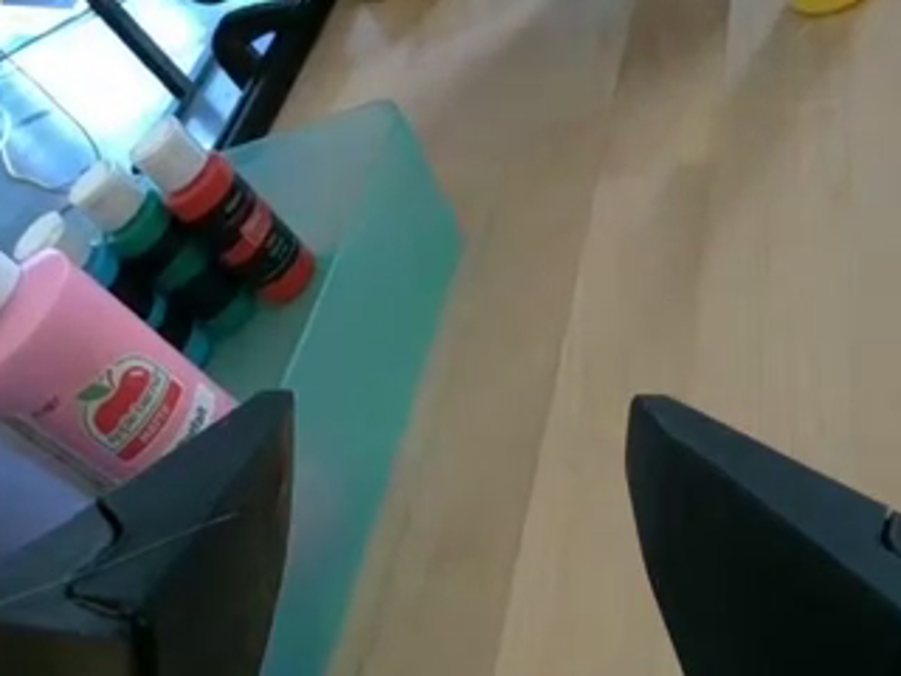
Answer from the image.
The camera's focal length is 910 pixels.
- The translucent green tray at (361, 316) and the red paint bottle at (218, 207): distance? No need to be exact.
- 11 cm
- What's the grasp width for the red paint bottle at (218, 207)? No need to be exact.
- 3 cm
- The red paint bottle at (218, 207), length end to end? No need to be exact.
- 10 cm
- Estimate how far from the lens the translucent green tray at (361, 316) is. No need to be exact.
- 32 cm
